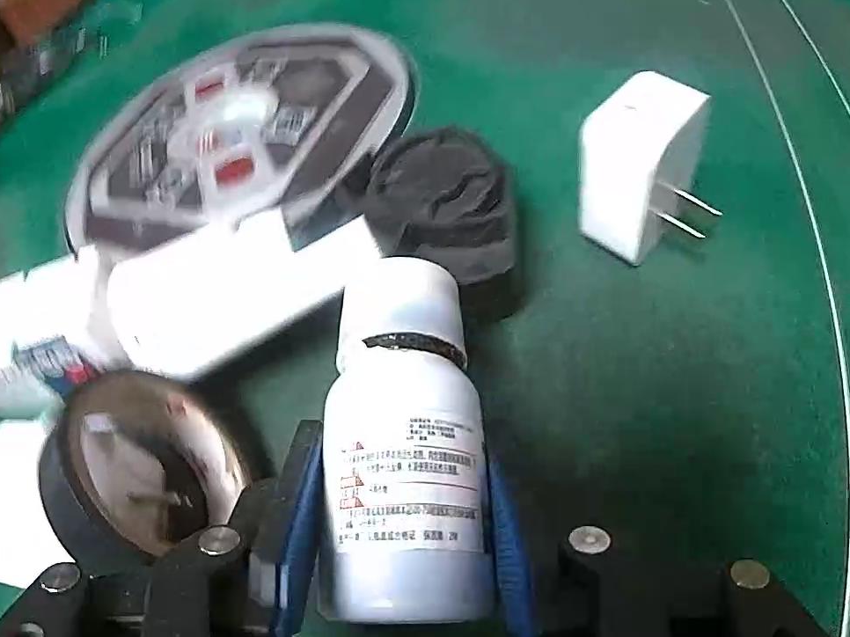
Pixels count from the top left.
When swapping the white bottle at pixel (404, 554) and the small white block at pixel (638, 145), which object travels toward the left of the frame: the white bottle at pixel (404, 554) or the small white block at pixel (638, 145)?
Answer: the small white block
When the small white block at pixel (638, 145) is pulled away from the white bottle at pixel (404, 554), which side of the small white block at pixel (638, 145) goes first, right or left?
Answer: right
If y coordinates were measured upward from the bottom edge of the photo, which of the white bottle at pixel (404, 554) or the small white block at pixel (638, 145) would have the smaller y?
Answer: the white bottle
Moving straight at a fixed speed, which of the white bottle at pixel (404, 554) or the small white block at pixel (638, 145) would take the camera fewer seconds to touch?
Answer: the white bottle
